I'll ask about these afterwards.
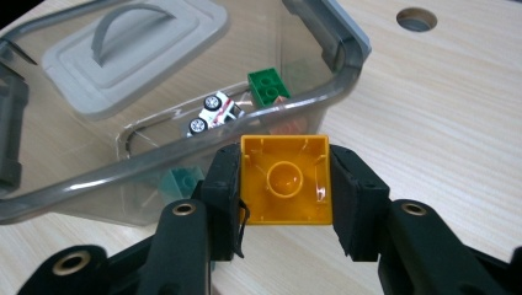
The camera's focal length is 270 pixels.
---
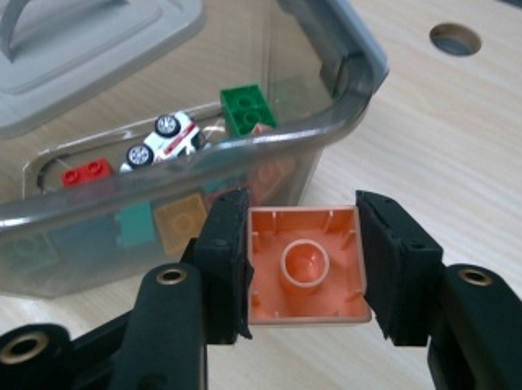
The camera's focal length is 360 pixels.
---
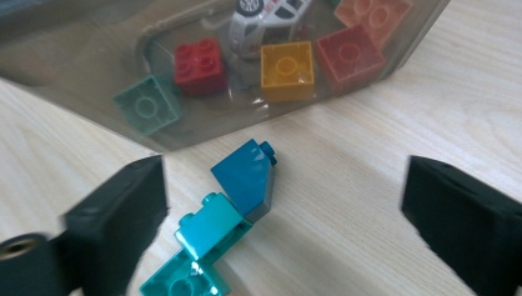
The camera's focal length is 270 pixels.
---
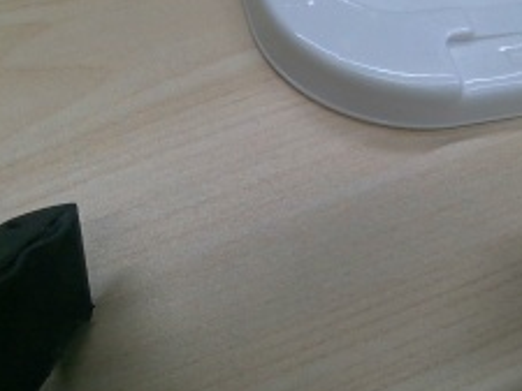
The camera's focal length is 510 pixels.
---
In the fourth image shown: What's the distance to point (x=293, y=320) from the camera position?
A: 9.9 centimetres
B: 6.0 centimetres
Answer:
A
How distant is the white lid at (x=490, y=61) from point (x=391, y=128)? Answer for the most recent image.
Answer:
2.7 centimetres
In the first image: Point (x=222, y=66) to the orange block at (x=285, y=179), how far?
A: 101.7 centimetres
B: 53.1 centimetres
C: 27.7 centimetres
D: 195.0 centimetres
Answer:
C
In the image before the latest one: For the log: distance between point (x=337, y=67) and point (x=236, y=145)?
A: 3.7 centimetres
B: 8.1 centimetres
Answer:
B
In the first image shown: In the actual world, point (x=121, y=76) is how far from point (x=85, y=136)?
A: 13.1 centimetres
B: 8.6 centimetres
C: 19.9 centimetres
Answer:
B
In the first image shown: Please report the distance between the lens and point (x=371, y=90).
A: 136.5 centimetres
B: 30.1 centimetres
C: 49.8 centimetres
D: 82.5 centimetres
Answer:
B
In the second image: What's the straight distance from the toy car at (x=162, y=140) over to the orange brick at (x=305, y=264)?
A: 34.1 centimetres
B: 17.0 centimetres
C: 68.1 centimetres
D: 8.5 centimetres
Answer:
B
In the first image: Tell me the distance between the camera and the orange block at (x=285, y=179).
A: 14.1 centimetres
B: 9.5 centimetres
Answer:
B
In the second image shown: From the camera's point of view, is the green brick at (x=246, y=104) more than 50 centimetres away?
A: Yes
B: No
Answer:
B
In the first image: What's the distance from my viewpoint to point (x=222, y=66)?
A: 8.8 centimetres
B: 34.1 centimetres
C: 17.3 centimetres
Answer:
B
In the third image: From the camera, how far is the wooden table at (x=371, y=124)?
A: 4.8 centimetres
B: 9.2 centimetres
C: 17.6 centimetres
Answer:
C
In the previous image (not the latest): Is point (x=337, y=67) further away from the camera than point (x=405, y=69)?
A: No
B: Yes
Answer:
A
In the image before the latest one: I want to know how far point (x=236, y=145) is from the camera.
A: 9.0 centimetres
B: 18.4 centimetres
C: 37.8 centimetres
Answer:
B
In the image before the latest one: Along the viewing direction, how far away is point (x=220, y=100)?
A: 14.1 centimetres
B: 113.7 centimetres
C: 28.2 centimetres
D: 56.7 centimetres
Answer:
A
